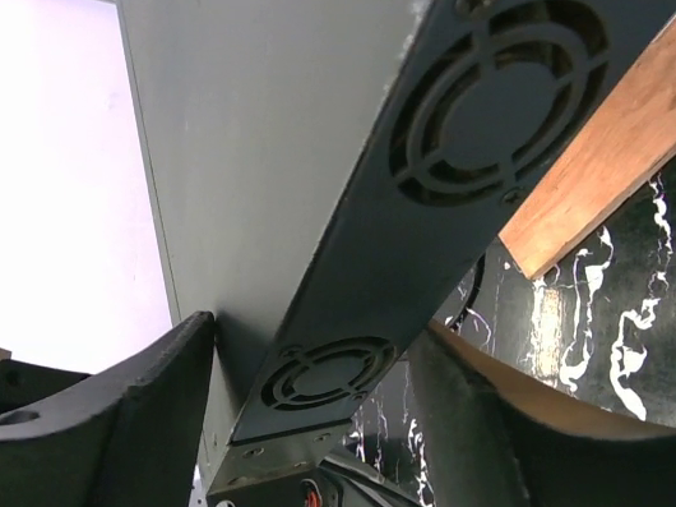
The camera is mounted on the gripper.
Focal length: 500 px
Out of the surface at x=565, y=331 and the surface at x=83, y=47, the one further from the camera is the surface at x=83, y=47.
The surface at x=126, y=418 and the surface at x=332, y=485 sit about 26.1 inches from each other.
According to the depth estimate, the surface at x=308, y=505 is 7.1 inches from the camera.
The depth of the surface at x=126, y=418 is 3.2 inches.
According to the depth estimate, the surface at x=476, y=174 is 3.4 inches from the camera.
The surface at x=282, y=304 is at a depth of 4.0 inches.
